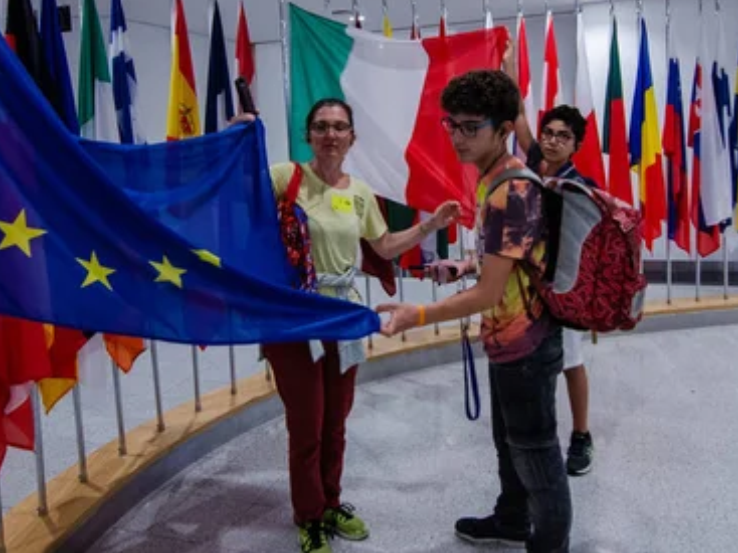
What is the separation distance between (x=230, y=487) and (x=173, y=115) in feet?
4.63

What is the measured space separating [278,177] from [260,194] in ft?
0.35

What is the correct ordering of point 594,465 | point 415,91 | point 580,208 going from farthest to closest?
1. point 415,91
2. point 594,465
3. point 580,208

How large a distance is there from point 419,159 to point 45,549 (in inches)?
79.1

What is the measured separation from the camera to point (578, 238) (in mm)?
1765

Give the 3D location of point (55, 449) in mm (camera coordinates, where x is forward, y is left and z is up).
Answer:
(3311, 1280, -705)

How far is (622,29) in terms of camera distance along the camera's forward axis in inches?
243

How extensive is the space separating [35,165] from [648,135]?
401cm

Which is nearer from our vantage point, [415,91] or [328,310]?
[328,310]

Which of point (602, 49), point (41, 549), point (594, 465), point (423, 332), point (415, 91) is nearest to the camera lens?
point (41, 549)

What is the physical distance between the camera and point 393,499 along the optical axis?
267cm

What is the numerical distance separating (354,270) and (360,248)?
0.13 m

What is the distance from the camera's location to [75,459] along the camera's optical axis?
3181 millimetres

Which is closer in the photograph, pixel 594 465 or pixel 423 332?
pixel 594 465

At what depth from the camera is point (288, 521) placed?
259 centimetres

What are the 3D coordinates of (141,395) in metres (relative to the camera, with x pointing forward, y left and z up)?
(3.94, 1.12, -0.58)

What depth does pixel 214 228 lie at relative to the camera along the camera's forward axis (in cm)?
220

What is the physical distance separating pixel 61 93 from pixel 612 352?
326cm

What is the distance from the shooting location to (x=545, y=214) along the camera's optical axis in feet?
5.76

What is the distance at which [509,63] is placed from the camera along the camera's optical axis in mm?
3481

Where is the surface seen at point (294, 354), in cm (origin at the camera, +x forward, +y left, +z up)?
(221, 21, -22)

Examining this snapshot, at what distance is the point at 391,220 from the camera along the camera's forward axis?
3.81 m

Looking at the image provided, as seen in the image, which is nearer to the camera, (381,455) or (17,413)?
(17,413)
